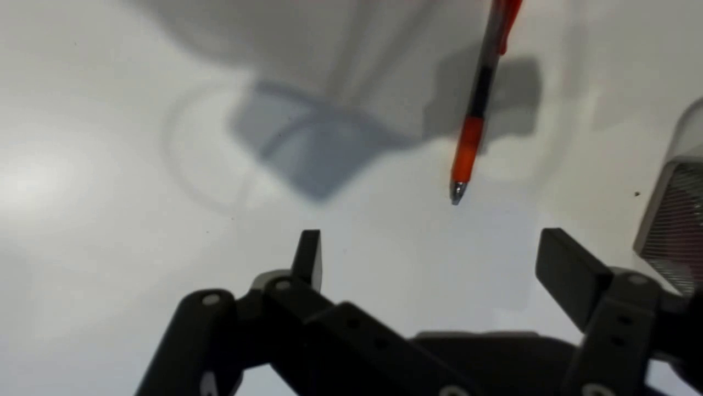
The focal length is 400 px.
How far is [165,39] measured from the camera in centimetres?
20.4

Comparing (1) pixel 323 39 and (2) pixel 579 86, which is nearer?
(1) pixel 323 39

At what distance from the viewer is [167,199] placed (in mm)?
236

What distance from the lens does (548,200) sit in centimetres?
26.4

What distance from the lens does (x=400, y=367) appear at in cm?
7.6

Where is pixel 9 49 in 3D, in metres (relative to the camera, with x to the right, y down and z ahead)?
(-0.168, -0.073, 0.197)

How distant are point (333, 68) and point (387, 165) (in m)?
0.064

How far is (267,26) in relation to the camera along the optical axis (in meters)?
0.208

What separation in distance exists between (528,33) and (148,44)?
203 mm

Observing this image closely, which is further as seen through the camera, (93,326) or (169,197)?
(93,326)

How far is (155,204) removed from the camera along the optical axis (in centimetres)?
23.6

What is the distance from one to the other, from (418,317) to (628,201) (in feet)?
0.532

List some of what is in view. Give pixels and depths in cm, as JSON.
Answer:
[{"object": "slim orange pen", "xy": [480, 97], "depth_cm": 22.8}]

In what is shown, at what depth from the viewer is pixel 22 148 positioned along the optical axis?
0.215m

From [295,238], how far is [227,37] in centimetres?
12.2

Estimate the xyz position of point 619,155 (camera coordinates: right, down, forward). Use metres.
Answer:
(0.169, -0.028, 0.257)

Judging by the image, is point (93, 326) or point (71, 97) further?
point (93, 326)

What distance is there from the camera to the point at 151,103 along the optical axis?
21.5 centimetres
